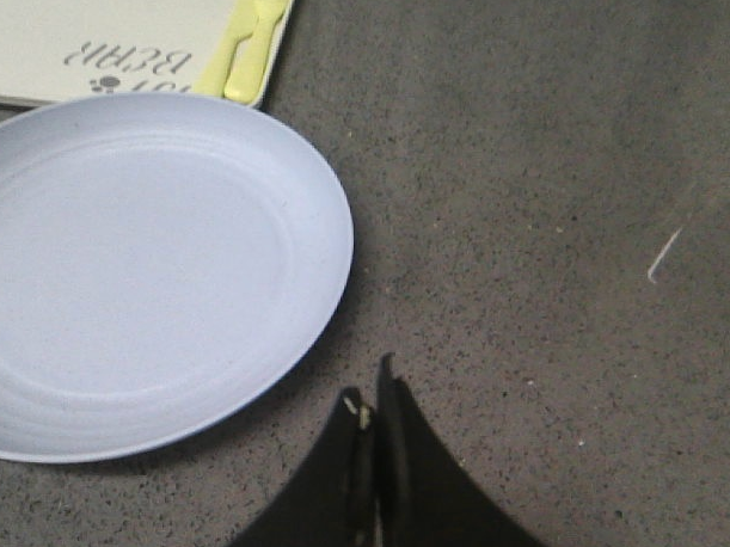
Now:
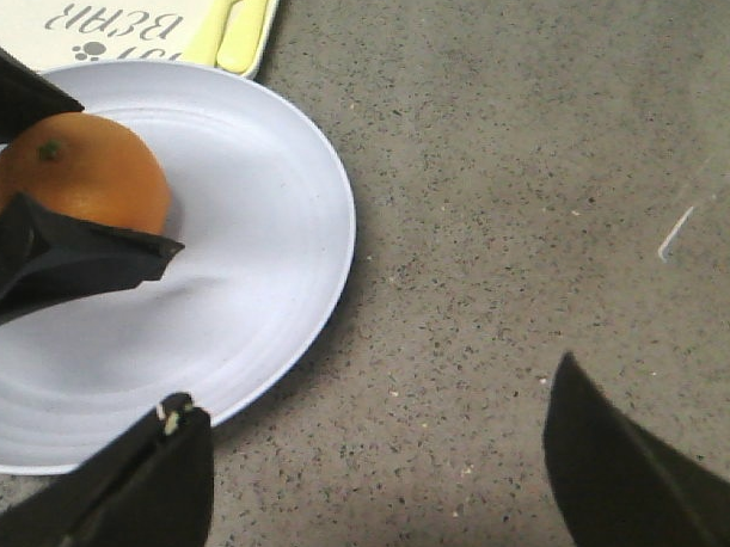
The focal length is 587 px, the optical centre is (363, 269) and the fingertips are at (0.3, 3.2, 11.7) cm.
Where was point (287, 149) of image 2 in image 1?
[288, 172]
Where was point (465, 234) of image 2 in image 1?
[456, 249]
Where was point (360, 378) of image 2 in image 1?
[357, 379]
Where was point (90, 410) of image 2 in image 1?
[104, 408]
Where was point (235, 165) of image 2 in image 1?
[239, 185]
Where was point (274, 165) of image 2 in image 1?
[276, 186]
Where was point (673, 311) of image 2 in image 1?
[652, 318]
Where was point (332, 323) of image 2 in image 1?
[331, 329]
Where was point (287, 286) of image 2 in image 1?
[289, 296]
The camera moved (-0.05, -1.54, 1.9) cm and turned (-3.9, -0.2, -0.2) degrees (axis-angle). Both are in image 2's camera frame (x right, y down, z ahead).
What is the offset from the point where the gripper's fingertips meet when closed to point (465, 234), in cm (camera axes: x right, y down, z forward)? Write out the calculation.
Match in image 1: (456, 249)
Lens distortion: small
Without the rotation = (456, 249) rotated by (3.9, 0.2, 0.2) degrees = (459, 209)
Disparity in y = 209 - 234 = -25 px
Pixels from centre = 209 - 269 = -60 px
Depth = (focal length × move down - pixels from centre × move ahead) / disparity = (587 × (-1.54) - (-60) × 1.9) / (-25) = (-903.98 - (-114)) / (-25) = -789.98 / (-25) = 31.6 cm
Right of the camera = (x - centre x) × depth / focal length = (465 - 363) × 31.6 / 587 = 5.5 cm
Down from the camera = (y - centre y) × depth / focal length = (234 - 269) × 31.6 / 587 = -1.9 cm
From the fingertips = (right, down, depth) - fingertips = (5.5, -1.9, 31.6) - (0.3, 3.2, 11.7) = (5.2, -5.1, 19.9) cm
Would closing now pinch that exact spot? no
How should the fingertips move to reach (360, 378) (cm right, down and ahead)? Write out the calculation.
Match in image 1: (357, 379)
Lens distortion: small
Without the rotation = (357, 379) rotated by (3.9, 0.2, 0.2) degrees = (359, 338)
Disparity in y = 338 - 378 = -40 px
Pixels from centre = 338 - 269 = 69 px
Depth = (focal length × move down - pixels from centre × move ahead) / disparity = (587 × (-1.54) - 69 × 1.9) / (-40) = (-903.98 - 131.1) / (-40) = -1035.08 / (-40) = 25.9 cm
Right of the camera = (x - centre x) × depth / focal length = (360 - 363) × 25.9 / 587 = -0.1 cm
Down from the camera = (y - centre y) × depth / focal length = (378 - 269) × 25.9 / 587 = 4.8 cm
From the fingertips = (right, down, depth) - fingertips = (-0.1, 4.8, 25.9) - (0.3, 3.2, 11.7) = (-0.4, 1.6, 14.2) cm
Would closing now pinch that exact spot? no
